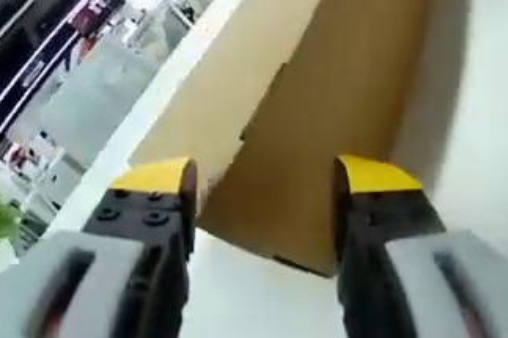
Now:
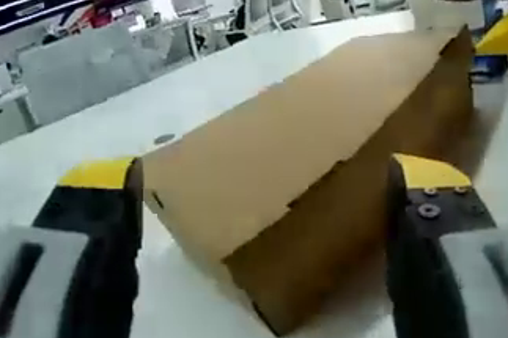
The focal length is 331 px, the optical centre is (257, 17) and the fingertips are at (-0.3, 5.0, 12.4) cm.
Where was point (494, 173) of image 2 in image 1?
[488, 2]
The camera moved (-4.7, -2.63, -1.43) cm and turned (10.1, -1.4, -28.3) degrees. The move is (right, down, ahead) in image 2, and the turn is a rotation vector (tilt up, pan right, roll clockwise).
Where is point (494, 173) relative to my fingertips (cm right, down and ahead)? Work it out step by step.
Match in image 1: (488, 2)
Lens distortion: too large to triangulate
Depth by eye ≈ 19.0 cm
Right of the camera ≈ 18.8 cm
Down from the camera ≈ 12.4 cm
Offset = (right, down, depth) - fingertips = (18.8, 12.4, 19.0) - (-0.3, 5.0, 12.4) = (19.1, 7.4, 6.6) cm
Between the fingers? no
